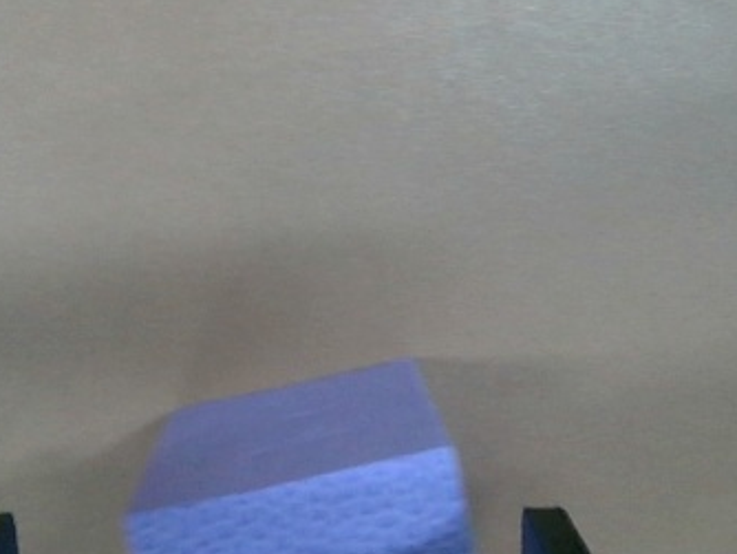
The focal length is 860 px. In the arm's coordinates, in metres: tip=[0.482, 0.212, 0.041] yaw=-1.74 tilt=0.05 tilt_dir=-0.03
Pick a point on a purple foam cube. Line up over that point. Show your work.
Purple foam cube: at (301, 519)
Spot straight below the gripper: (271, 526)
Gap right in the image ≈ 0.006 m
Gap up in the image ≈ 0.007 m
Image right, in the arm's axes = (cos(yaw), sin(yaw)) = (cos(-1.74), sin(-1.74)) = (-0.168, -0.986)
Image up, in the arm's axes = (-sin(yaw), cos(yaw)) = (0.986, -0.168)
Move = gap right × image right + gap up × image up = 0.006 × (-0.168, -0.986) + 0.007 × (0.986, -0.168) = (0.006, -0.007) m
Target = tip + move = (0.482, 0.212) + (0.006, -0.007) = (0.488, 0.205) m
Length of the move = √(0.006² + (-0.007)²) = 0.009 m
Lined up before moving (within 0.02 m)? 0.009 < 0.02, so yes
